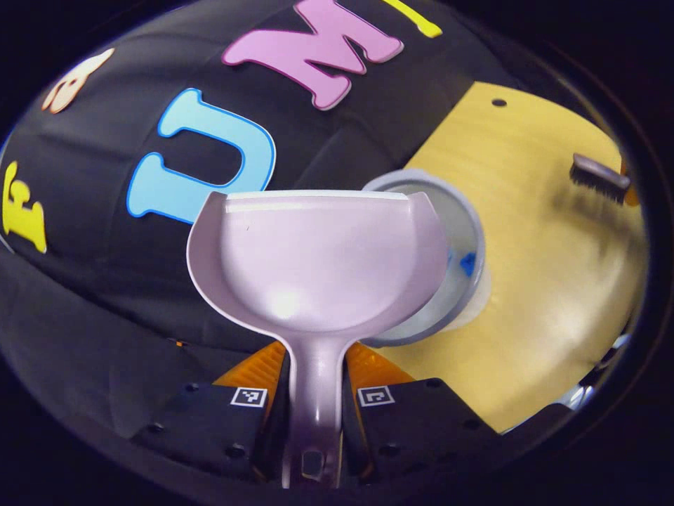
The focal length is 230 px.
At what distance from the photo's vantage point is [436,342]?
21.5cm

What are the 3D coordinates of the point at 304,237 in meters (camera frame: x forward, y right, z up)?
(0.167, -0.024, 0.013)

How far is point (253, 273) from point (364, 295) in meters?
0.082

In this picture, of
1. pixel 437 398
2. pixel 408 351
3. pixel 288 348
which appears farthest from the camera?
pixel 408 351

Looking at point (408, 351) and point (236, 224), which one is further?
point (408, 351)

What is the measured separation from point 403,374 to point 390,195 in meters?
0.149

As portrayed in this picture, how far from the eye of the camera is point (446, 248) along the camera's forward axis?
0.141 meters

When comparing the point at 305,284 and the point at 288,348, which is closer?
the point at 288,348

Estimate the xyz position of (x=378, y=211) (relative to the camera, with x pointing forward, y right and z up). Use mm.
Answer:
(176, 34, 38)

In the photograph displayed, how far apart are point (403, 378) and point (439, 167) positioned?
285mm

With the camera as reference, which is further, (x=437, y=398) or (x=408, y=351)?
(x=408, y=351)

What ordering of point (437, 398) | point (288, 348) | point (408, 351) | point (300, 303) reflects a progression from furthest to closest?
point (408, 351)
point (300, 303)
point (288, 348)
point (437, 398)

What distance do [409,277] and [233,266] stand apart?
13.2 cm

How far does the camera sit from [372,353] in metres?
0.112

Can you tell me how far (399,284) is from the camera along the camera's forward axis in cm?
15.8

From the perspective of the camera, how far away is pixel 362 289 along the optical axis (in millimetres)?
156

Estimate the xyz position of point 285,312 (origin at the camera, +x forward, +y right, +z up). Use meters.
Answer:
(0.146, -0.035, -0.046)

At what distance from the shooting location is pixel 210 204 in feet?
0.522

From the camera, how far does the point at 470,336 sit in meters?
0.190

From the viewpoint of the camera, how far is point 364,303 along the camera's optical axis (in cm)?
15.1

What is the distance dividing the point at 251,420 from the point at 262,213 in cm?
15.9

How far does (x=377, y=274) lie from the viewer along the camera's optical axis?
0.161m

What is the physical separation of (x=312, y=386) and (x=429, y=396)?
58 mm
